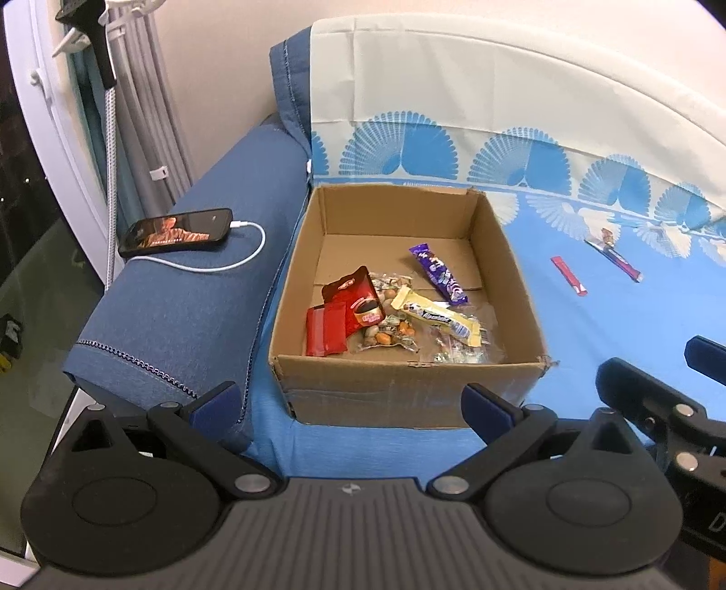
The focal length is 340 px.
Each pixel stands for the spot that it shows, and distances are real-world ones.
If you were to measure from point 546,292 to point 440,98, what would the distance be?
0.463 m

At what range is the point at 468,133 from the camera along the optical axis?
660 mm

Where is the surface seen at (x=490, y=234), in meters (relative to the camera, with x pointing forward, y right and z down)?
(0.484, 0.210, -0.106)

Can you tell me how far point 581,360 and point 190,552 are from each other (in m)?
0.541

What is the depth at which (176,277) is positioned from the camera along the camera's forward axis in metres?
0.359

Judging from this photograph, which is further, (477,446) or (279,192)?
(279,192)

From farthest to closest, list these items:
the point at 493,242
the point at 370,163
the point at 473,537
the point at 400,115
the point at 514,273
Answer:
1. the point at 370,163
2. the point at 400,115
3. the point at 493,242
4. the point at 514,273
5. the point at 473,537

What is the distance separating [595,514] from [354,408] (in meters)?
0.331

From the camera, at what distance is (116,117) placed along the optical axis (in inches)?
22.36

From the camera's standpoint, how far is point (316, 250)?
544 mm

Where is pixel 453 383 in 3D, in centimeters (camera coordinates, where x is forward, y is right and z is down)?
(31.7, 9.7, 7.9)

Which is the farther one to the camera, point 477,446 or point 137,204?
point 137,204

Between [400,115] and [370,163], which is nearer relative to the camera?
[400,115]

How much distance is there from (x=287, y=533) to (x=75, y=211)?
1.170 m

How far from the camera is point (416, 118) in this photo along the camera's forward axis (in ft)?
2.151

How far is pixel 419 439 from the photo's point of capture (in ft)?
1.236

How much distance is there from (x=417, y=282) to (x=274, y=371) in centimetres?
28.5

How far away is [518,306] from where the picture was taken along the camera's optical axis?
37.8cm

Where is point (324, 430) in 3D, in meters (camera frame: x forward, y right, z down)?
(0.389, -0.036, 0.154)

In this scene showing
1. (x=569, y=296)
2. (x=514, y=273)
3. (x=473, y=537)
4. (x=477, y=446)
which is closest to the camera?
(x=473, y=537)

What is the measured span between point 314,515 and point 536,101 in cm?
84.1

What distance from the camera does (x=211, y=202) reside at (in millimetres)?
475

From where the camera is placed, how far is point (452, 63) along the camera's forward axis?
57.1 centimetres
